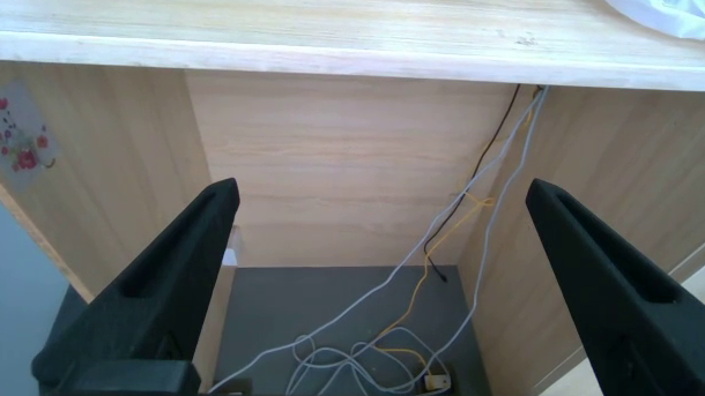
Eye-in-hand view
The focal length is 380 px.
Could you figure out which of the spot at pixel (635,131) and the spot at pixel (177,8) is farther away? Return JSON.
Answer:
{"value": "spot at pixel (635,131)"}
Tell me how far into the scene the spot at pixel (379,303) sits, measured from the camera. I need it in cm. Return JSON.
Answer:
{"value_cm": 112.2}
Looking at this photo, what's the depth of the spot at pixel (304,263)? I need it in cm. Return JSON.
Answer:
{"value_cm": 119.1}
closest to cam between the spot at pixel (206,134) and the spot at pixel (568,65)? Return JSON.
Answer:
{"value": "spot at pixel (568,65)"}
Depth to the spot at pixel (522,355), please. I need it in cm. Return JSON.
Answer:
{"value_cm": 84.9}
What's the length of the vector from the spot at pixel (177,8) to the spot at pixel (568,65)? I need it in cm. Return JSON.
Answer:
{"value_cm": 26.6}
